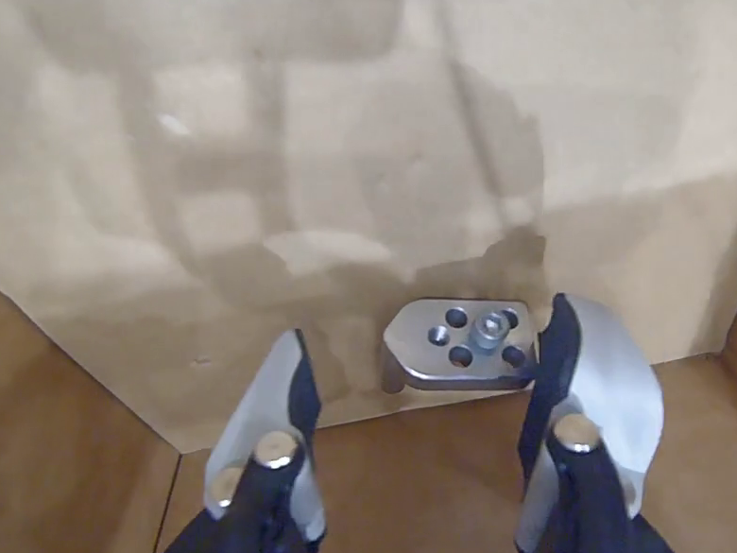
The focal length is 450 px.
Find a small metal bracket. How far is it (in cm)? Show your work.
Position in the image: (437, 342)
Edge pixels: (457, 301), (459, 389)
Span in pixels = sqrt((459 - 457)^2 + (389 - 301)^2) = 88 px
Real span: about 2.5 cm
Depth = focal length * real span / span in pixels = 450 * 2.5 / 88 = 12.8 cm
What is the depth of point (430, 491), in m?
0.154
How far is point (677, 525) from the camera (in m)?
0.132
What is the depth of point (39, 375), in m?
0.126
